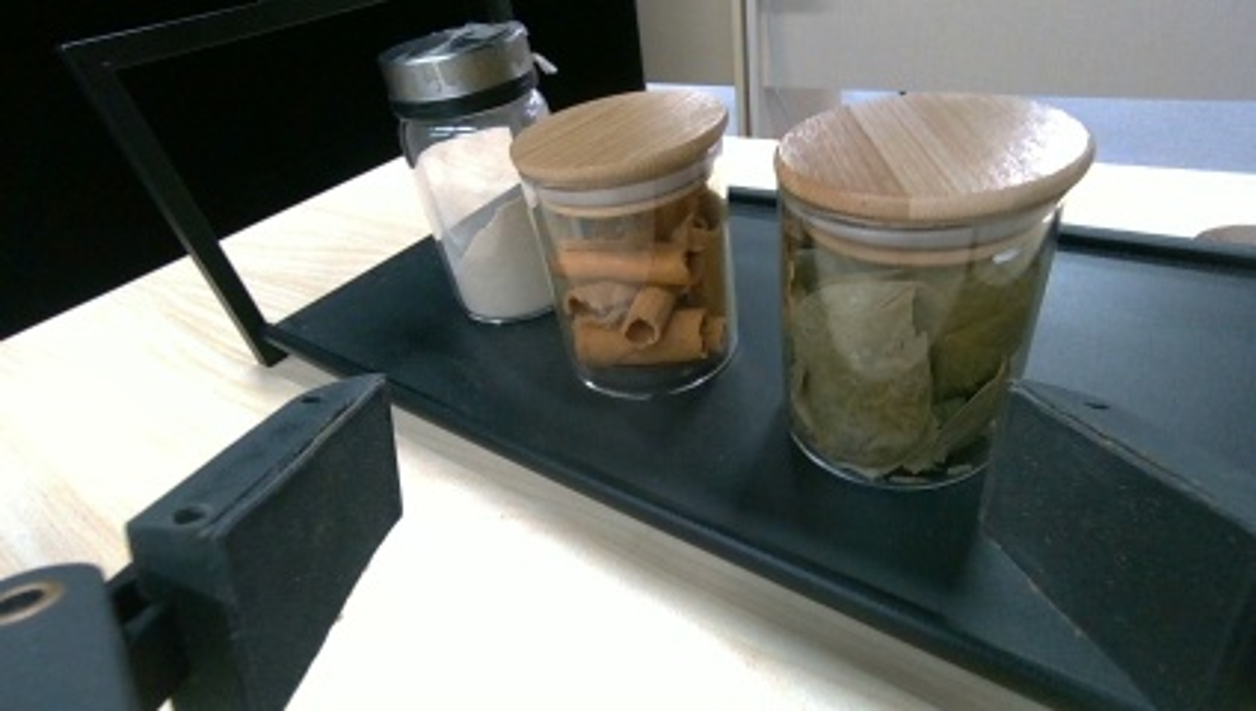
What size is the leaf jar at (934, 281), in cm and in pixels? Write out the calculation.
Real size ≈ 10.3 cm
Edge pixels: (934, 96), (934, 481)
Apparent size = 481 - 96 = 385 px
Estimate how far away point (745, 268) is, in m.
0.284
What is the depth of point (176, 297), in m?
0.372
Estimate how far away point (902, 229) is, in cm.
13.7
